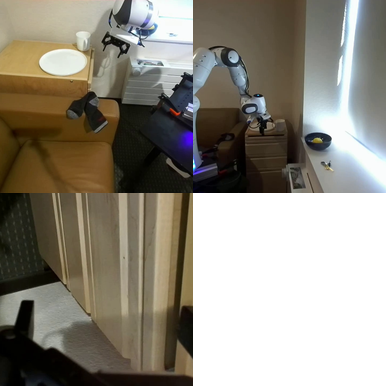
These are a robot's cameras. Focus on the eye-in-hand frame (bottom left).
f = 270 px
Could you check if pixel (54, 303) is closer to the camera than 200 cm?
yep
Judge whether the top drawer located at (152, 258) lies more than 10 cm away from the camera.
yep
Which is closer to the camera if you compare pixel (177, 230) and pixel (91, 378)?
pixel (91, 378)
Tell me which of pixel (66, 353) and pixel (5, 278) sits nearer to the lens.
pixel (66, 353)
depth from camera for pixel (179, 239)
Give it in centimetres. Leave out the unit.
27.8
